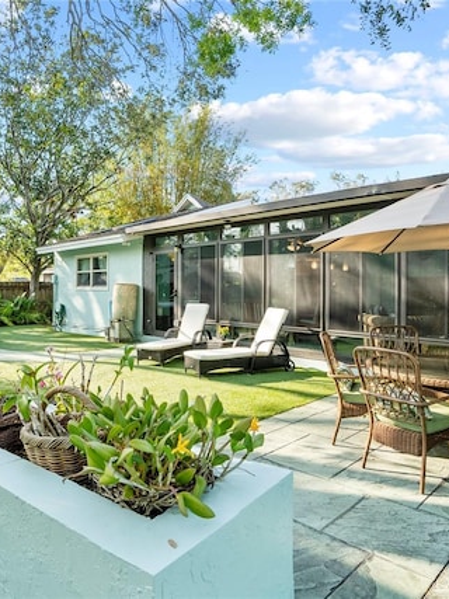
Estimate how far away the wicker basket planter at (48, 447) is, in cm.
173.3
